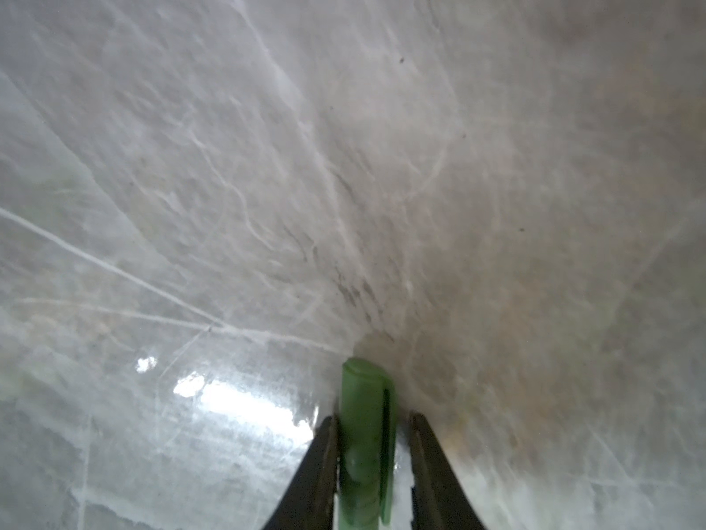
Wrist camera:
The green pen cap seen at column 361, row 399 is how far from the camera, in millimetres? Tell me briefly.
The camera is 90 mm from the green pen cap seen at column 361, row 399.
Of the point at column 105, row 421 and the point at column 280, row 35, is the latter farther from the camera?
nope
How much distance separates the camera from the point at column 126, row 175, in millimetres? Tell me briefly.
Roughly 91 mm.
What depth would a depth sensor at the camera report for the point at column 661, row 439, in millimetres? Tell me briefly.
92 mm, roughly.
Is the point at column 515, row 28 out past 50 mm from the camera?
yep
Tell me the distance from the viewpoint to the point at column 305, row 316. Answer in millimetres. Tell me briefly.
Close to 93 mm.
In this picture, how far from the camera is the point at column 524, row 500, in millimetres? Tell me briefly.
Estimated at 98 mm.
